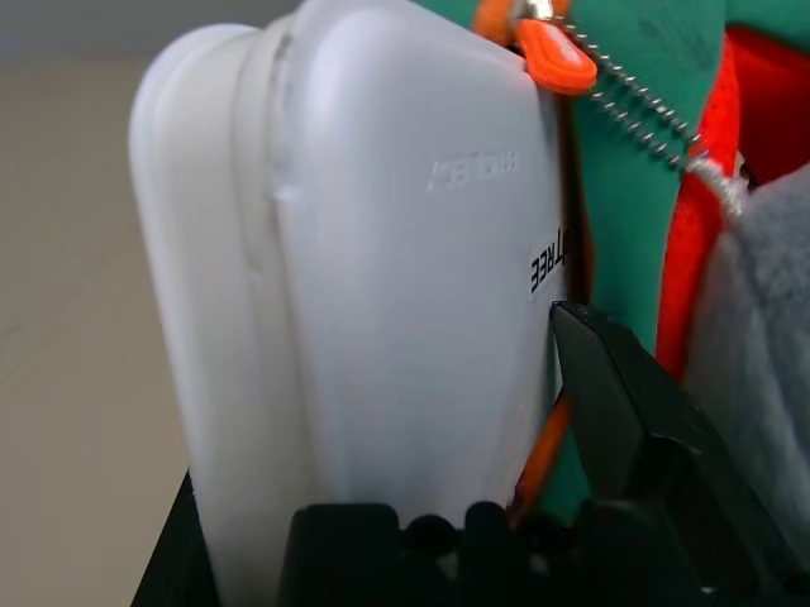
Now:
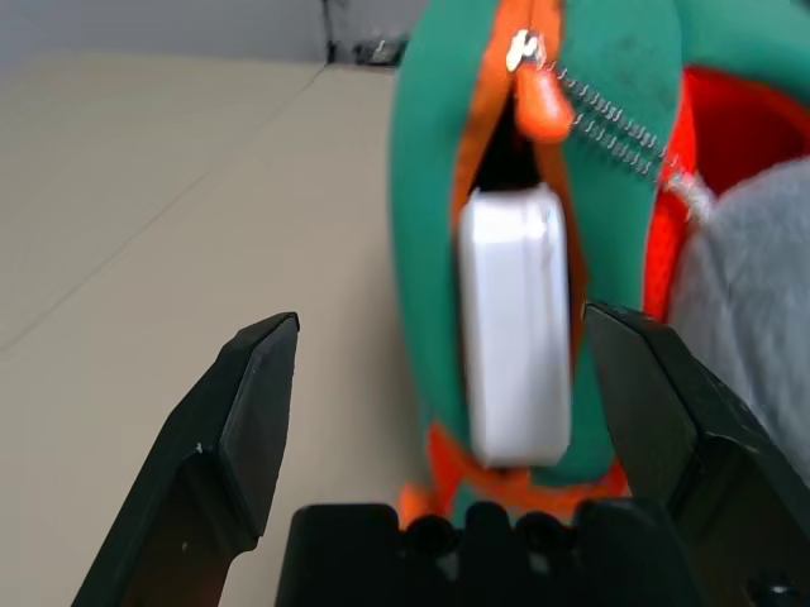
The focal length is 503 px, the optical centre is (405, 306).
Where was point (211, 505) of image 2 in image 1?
on the gripper
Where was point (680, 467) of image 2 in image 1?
on the gripper
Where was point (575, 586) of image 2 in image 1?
on the gripper
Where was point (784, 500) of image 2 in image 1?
on the gripper
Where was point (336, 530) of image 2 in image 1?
on the gripper
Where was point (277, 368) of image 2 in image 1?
on the gripper
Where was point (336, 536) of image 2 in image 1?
on the gripper
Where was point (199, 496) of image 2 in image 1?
on the gripper
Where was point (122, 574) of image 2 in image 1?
on the gripper
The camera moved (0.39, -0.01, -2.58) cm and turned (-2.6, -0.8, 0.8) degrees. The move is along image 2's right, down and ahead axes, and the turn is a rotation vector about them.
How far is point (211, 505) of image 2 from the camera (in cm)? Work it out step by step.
Match in image 1: it moves with the camera, so can't triangulate
Depth by eye ≈ 8.0 cm
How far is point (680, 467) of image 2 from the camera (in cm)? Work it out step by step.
Match in image 1: it moves with the camera, so can't triangulate
Depth by eye ≈ 7.8 cm
